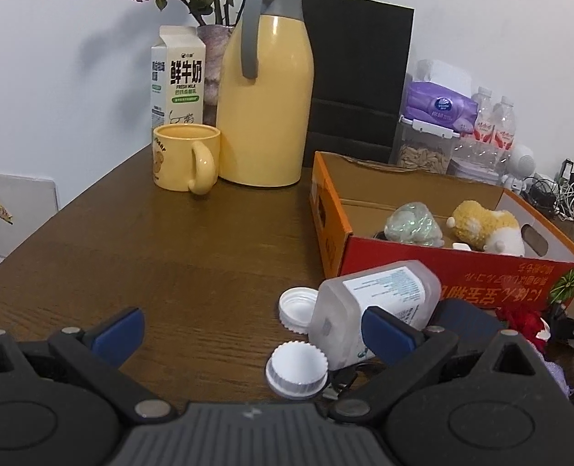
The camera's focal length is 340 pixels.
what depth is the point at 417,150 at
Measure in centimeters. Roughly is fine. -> The camera is 59 cm from the point at 417,150.
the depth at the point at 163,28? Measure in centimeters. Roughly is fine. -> About 47 cm from the camera.
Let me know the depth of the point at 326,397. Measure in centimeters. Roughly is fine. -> Its depth is about 20 cm.
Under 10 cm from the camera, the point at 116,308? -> No.
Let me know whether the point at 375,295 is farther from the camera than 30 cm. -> No.
